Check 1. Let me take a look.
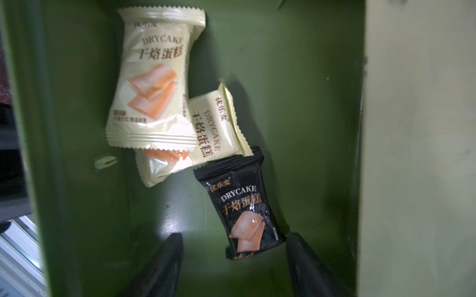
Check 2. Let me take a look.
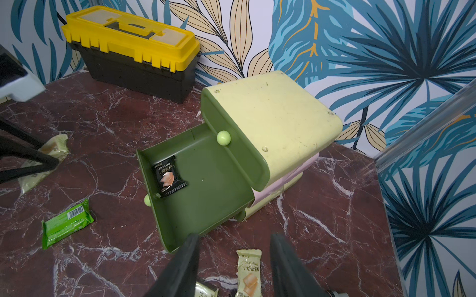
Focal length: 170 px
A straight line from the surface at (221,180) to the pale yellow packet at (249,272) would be 174 millimeters long.
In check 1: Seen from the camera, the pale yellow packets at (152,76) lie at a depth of 101 millimeters.
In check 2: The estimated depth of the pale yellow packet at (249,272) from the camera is 325 millimeters.
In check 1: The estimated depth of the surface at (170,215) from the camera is 131 millimeters.
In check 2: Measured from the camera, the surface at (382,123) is 562 millimeters away.
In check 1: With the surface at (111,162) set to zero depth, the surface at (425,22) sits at -38 millimeters.
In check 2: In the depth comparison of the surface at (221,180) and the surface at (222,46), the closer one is the surface at (221,180).
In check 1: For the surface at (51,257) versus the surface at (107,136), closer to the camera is the surface at (51,257).
